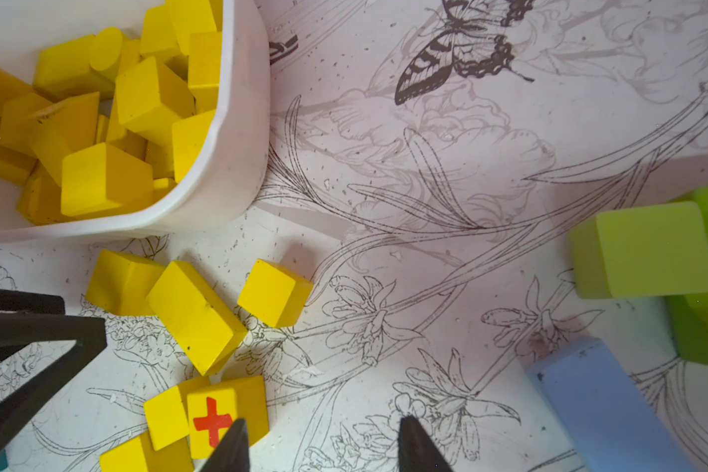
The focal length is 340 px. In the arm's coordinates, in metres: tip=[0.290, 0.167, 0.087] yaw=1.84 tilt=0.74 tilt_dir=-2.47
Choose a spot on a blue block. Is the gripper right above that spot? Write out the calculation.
Blue block: at (619, 435)
Spot straight below the gripper: (377, 388)
Error right in the image ≈ 0.092 m
Error up in the image ≈ -0.008 m
Image right, in the arm's axes = (cos(yaw), sin(yaw)) = (cos(1.84), sin(1.84)) = (-0.266, 0.964)
Image up, in the arm's axes = (-sin(yaw), cos(yaw)) = (-0.964, -0.266)
Move = error right * image right + error up * image up = 0.092 * (-0.266, 0.964) + (-0.008) * (-0.964, -0.266) = (-0.017, 0.091) m
Goal = tip + move = (0.290, 0.167) + (-0.017, 0.091) = (0.273, 0.258) m
Distance to move = sqrt((-0.017)^2 + 0.091^2) = 0.093 m
Lined up (within 0.02 m)? 0.093 >= 0.02, so no
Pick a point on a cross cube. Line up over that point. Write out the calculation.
Cross cube: at (212, 417)
Spot straight below the gripper: (377, 388)
Error right in the image ≈ -0.074 m
Error up in the image ≈ -0.013 m
Image right, in the arm's axes = (cos(yaw), sin(yaw)) = (cos(1.84), sin(1.84)) = (-0.266, 0.964)
Image up, in the arm's axes = (-sin(yaw), cos(yaw)) = (-0.964, -0.266)
Move = error right * image right + error up * image up = -0.074 * (-0.266, 0.964) + (-0.013) * (-0.964, -0.266) = (0.032, -0.068) m
Goal = tip + move = (0.290, 0.167) + (0.032, -0.068) = (0.322, 0.099) m
Distance to move = sqrt(0.032^2 + (-0.068)^2) = 0.075 m
Lined up before the move (within 0.02 m)? 0.075 >= 0.02, so no
